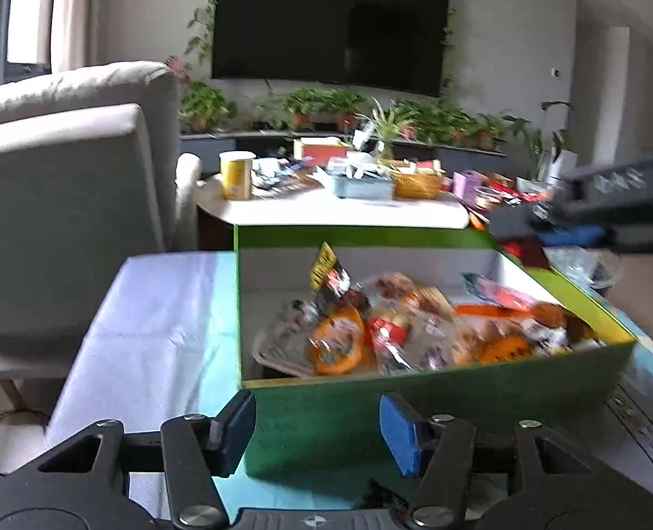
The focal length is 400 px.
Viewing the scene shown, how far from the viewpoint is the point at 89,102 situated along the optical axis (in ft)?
1.54

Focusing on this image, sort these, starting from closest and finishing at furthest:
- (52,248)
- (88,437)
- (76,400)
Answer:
(88,437) → (76,400) → (52,248)

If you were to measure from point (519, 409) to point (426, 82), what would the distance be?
2.84m

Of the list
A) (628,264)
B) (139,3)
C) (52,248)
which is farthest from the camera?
(628,264)

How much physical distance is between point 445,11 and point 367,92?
0.90 m

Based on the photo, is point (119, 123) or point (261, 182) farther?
point (261, 182)

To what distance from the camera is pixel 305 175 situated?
1.16 m

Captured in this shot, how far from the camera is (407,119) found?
2.57 metres

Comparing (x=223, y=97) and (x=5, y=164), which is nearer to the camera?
(x=5, y=164)

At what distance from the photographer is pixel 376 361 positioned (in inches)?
9.93

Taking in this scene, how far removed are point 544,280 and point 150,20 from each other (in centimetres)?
261.3

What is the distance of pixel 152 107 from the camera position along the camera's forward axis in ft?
1.74

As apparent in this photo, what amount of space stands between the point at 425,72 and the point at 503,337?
2.81 meters

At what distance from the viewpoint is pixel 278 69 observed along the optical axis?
2341 millimetres

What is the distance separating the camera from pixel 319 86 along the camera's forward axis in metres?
2.46

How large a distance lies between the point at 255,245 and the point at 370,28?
2.57 m

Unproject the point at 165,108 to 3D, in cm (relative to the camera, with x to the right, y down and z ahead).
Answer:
(-24.6, -24.9, 55.1)

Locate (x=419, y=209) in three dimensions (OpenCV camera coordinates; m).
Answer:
(0.244, -0.150, 1.028)

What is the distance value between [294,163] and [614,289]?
6.363ft

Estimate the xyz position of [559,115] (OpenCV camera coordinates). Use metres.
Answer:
(2.100, -1.406, 2.991)

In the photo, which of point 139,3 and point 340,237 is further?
point 139,3

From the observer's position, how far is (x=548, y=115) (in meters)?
2.97

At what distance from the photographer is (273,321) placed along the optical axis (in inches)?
12.94
